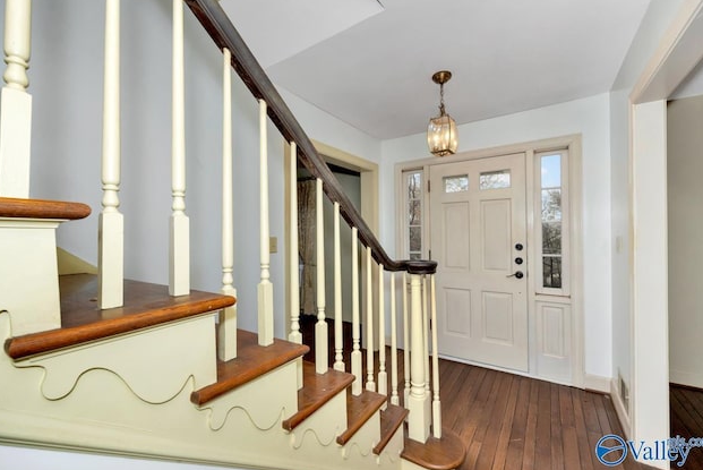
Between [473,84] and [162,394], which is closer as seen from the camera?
[162,394]

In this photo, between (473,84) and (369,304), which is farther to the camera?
(473,84)

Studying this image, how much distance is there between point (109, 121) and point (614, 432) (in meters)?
2.89

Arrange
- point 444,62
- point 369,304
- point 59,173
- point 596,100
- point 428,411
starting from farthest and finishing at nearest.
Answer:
point 596,100
point 444,62
point 428,411
point 369,304
point 59,173

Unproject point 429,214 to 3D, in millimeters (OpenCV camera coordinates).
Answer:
(822, -214, 3144)

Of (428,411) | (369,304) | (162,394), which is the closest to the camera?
(162,394)

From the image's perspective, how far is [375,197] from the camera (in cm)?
332

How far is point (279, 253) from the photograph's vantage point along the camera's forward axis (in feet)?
6.31

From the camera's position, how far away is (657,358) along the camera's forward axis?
160 centimetres

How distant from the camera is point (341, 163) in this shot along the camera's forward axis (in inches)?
118

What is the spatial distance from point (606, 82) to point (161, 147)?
2883mm

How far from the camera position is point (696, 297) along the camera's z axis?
2338 mm

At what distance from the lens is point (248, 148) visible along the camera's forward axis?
1542mm

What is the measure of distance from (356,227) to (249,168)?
2.26ft

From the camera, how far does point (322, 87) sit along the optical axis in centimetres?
224

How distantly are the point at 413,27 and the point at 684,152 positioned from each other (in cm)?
244

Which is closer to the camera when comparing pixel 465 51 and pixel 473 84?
pixel 465 51

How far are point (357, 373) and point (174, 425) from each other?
2.74 feet

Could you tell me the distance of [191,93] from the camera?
4.22 feet

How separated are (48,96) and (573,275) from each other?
3.23m

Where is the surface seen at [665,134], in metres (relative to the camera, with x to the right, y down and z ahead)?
(1.71, -0.55, 1.63)

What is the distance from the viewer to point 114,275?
0.52m

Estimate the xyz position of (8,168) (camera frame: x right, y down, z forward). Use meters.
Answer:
(-0.45, -0.09, 0.39)
